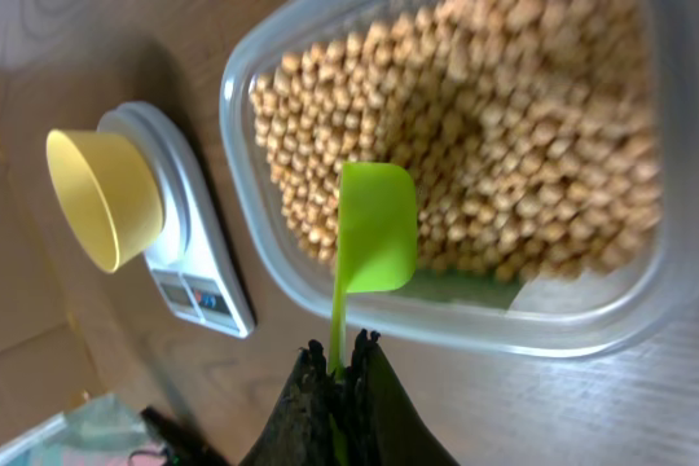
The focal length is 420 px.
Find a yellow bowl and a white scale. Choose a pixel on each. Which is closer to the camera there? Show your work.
Yellow bowl: pixel (101, 172), depth ≈ 29.6 cm
White scale: pixel (187, 256), depth ≈ 37.7 cm
Depths: 29.6 < 37.7
Closer to the camera: yellow bowl
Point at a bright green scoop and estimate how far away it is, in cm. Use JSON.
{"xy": [377, 199], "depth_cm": 12.5}
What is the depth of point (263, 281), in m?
0.35
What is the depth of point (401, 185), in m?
0.13
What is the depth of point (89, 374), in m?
1.05
